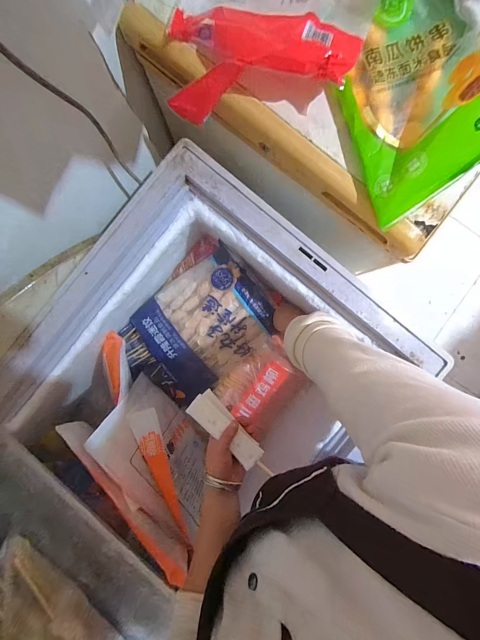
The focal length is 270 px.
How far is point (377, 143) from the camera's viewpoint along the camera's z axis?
0.36m

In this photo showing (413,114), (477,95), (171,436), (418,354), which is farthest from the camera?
(171,436)

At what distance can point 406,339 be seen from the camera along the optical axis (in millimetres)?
455

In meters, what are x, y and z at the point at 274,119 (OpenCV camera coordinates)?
(0.050, -0.287, 0.381)

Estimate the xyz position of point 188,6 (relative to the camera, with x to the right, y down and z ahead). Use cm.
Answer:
(-7.1, -42.9, 36.7)

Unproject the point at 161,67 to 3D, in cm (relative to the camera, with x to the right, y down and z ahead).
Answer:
(-12.3, -39.7, 42.0)

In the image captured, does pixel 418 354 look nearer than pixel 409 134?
No

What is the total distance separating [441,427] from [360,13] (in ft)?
1.57

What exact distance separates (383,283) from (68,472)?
1.29m

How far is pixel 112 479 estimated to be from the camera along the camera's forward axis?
1.499 ft

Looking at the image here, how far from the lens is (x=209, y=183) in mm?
450

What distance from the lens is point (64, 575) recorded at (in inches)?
17.06

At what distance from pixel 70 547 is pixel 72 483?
16.2 centimetres

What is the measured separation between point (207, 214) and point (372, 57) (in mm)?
305

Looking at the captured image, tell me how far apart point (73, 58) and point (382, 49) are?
1.259 ft

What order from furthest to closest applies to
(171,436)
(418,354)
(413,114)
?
(171,436), (418,354), (413,114)

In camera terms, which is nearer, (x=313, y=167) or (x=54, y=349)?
(x=313, y=167)

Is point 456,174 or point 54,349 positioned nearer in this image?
point 456,174

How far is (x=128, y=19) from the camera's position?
0.39 m

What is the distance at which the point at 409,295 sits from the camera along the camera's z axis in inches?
47.70

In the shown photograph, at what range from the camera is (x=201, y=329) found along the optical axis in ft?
1.99

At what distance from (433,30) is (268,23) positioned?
21.9cm

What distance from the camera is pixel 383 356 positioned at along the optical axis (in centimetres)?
30.0
